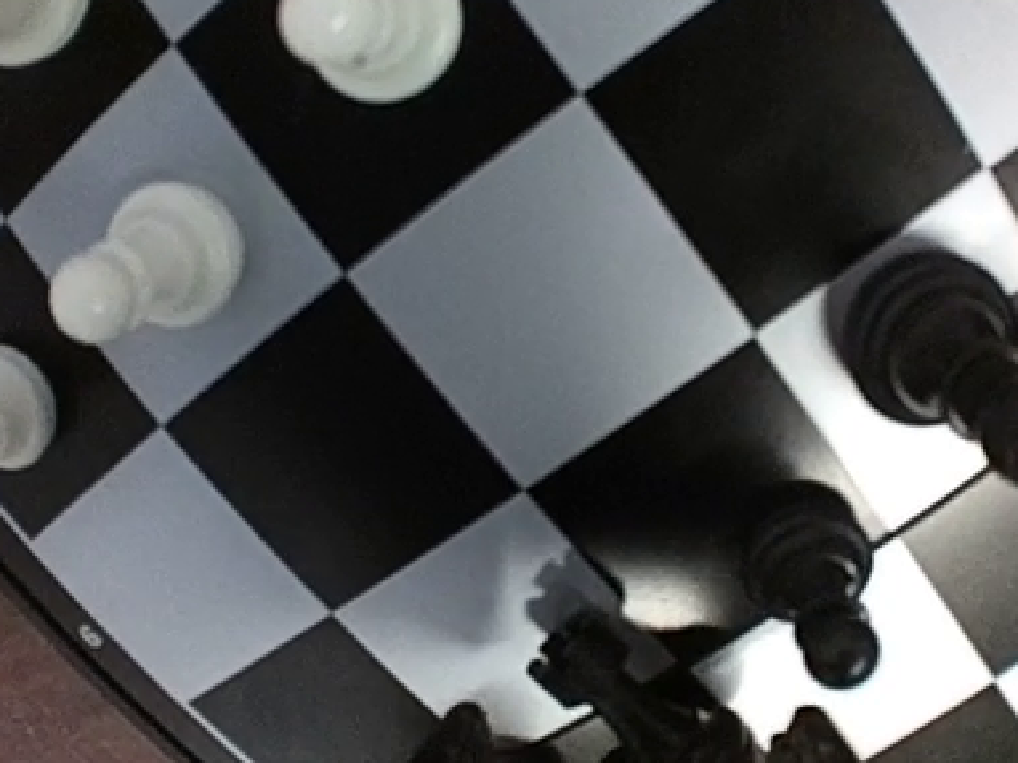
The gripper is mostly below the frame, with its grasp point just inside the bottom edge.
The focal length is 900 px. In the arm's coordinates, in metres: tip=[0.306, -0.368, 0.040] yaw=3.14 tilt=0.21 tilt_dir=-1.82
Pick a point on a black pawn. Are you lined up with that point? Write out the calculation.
Black pawn: at (806, 548)
Spot straight below the gripper: (633, 714)
Error right in the image ≈ 0.020 m
Error up in the image ≈ 0.023 m
Image right, in the arm's axes = (cos(yaw), sin(yaw)) = (cos(3.14), sin(3.14)) = (-1.000, 0.002)
Image up, in the arm's axes = (-sin(yaw), cos(yaw)) = (-0.002, -1.000)
Move = error right × image right + error up × image up = 0.020 × (-1.000, 0.002) + 0.023 × (-0.002, -1.000) = (-0.020, -0.023) m
Goal = tip + move = (0.306, -0.368) + (-0.020, -0.023) = (0.286, -0.391) m
Length of the move = √((-0.020)² + (-0.023)²) = 0.030 m
Lined up (within 0.02 m)? 0.030 ≥ 0.02, so no
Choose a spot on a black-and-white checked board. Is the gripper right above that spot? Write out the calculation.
Black-and-white checked board: at (960, 6)
Spot straight below the gripper: (633, 714)
Error right in the image ≈ 0.036 m
Error up in the image ≈ 0.082 m
Image right, in the arm's axes = (cos(yaw), sin(yaw)) = (cos(3.14), sin(3.14)) = (-1.000, 0.002)
Image up, in the arm's axes = (-sin(yaw), cos(yaw)) = (-0.002, -1.000)
Move = error right × image right + error up × image up = 0.036 × (-1.000, 0.002) + 0.082 × (-0.002, -1.000) = (-0.036, -0.082) m
Goal = tip + move = (0.306, -0.368) + (-0.036, -0.082) = (0.270, -0.450) m
Length of the move = √((-0.036)² + (-0.082)²) = 0.090 m
Lined up (within 0.02 m)? 0.090 ≥ 0.02, so no
